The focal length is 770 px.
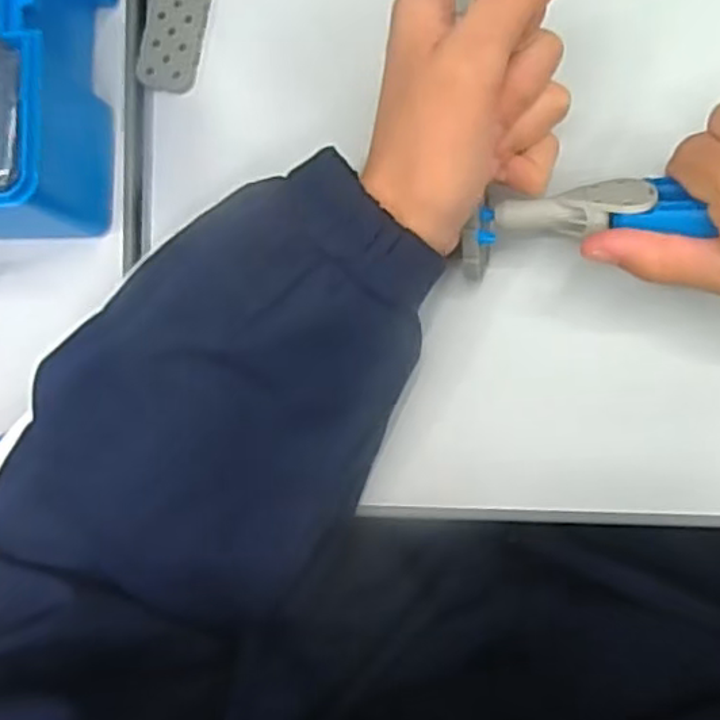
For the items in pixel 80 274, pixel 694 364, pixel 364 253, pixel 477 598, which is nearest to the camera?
pixel 364 253

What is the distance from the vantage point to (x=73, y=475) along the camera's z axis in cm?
27.8

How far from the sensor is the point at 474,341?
0.327 meters

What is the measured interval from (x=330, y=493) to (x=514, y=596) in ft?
0.622

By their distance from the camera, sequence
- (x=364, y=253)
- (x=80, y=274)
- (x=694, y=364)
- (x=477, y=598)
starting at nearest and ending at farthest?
(x=364, y=253)
(x=694, y=364)
(x=80, y=274)
(x=477, y=598)

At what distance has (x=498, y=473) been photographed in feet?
1.073

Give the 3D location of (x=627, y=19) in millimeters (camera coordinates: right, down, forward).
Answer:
(112, -141, 326)

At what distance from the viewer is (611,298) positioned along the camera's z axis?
0.320m

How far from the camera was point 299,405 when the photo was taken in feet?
0.935

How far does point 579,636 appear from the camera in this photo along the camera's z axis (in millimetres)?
415

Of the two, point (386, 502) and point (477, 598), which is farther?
point (477, 598)

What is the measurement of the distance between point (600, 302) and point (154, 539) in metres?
0.202

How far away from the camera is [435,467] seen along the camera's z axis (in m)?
0.327

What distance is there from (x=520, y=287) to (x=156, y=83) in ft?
0.605

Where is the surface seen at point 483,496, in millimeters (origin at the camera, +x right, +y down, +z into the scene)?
(53, 59, 327)

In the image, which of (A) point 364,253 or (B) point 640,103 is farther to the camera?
(B) point 640,103

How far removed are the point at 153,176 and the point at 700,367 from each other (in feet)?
0.823

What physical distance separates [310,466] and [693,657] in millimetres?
236

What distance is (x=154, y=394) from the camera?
277 millimetres

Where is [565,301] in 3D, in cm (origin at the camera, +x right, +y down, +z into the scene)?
(8.6, -2.4, 32.3)

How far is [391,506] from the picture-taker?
324 millimetres

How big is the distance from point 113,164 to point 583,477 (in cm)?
25.0

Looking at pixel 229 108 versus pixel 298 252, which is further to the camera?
pixel 229 108
